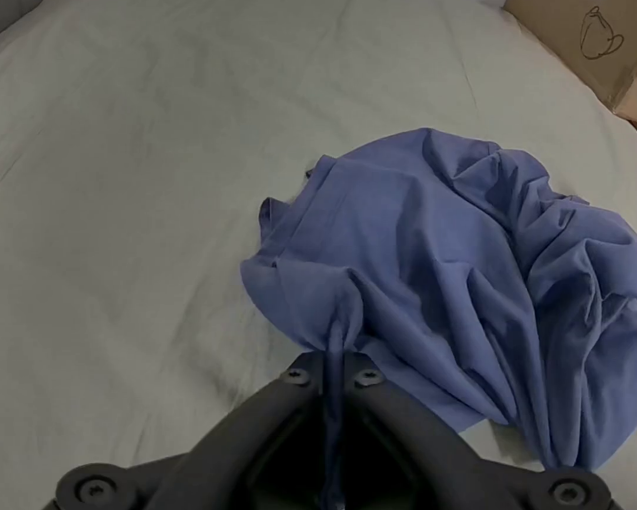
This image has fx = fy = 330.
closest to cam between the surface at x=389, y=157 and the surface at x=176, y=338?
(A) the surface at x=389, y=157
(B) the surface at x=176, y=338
B
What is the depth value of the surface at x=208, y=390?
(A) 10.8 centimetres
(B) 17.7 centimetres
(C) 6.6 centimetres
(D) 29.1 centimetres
B
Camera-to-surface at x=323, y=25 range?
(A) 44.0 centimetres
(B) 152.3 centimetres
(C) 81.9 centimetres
A
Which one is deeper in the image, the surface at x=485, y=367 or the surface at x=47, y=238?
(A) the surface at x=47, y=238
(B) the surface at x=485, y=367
A
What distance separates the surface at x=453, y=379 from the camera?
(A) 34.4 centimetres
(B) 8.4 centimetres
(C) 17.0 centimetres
C
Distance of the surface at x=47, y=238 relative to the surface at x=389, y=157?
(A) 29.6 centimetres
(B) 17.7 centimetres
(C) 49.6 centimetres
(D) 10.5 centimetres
A
